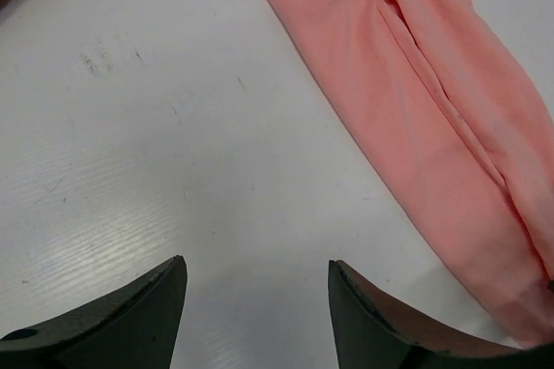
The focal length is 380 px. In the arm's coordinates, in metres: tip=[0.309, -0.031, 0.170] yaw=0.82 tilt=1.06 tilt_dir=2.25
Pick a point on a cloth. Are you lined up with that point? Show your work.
Cloth: at (433, 99)
Spot straight below the gripper: (216, 275)
Gap right in the image ≈ 0.203 m
Gap up in the image ≈ 0.172 m
Image right, in the arm's axes = (cos(yaw), sin(yaw)) = (cos(0.82), sin(0.82)) = (0.682, 0.731)
Image up, in the arm's axes = (-sin(yaw), cos(yaw)) = (-0.731, 0.682)
Move = gap right * image right + gap up * image up = 0.203 * (0.682, 0.731) + 0.172 * (-0.731, 0.682) = (0.013, 0.266) m
New position = tip + move = (0.309, -0.031) + (0.013, 0.266) = (0.322, 0.235) m
Length of the move = sqrt(0.013^2 + 0.266^2) = 0.266 m
Lined up (within 0.02 m)? 0.266 >= 0.02, so no
